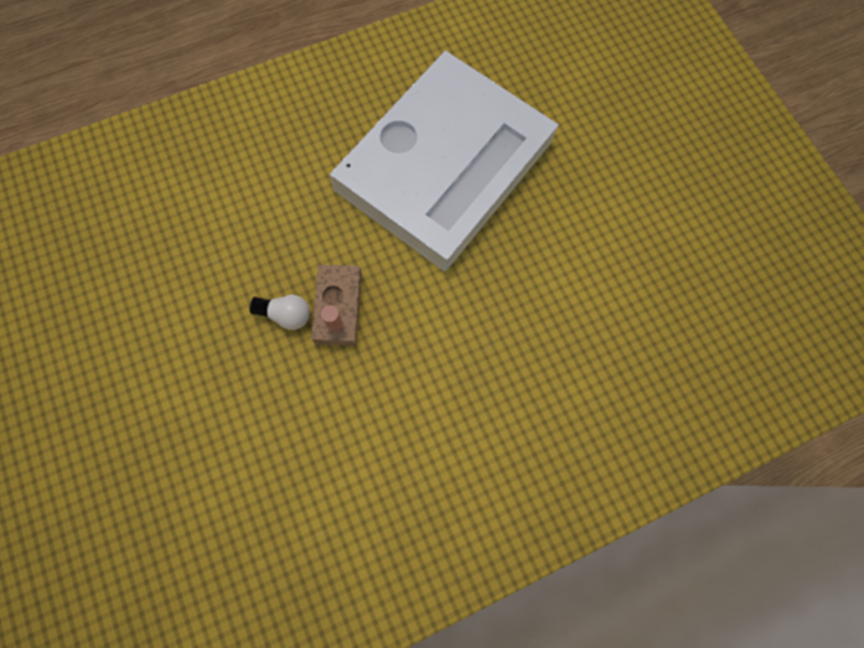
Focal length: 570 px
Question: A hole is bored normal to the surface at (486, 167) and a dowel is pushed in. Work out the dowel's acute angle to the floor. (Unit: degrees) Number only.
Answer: 90

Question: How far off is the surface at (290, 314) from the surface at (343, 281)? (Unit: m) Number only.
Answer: 0.056

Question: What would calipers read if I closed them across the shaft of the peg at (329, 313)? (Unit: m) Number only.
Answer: 0.014

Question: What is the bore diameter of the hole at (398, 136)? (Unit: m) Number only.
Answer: 0.036

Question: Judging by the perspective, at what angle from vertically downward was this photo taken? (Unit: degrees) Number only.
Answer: 15

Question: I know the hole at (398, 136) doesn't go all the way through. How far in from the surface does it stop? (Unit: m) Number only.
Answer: 0.008

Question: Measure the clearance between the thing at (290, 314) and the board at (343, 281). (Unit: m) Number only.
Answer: 0.005

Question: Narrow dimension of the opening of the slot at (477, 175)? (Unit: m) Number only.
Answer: 0.027

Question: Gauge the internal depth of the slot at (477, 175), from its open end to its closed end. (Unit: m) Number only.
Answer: 0.008

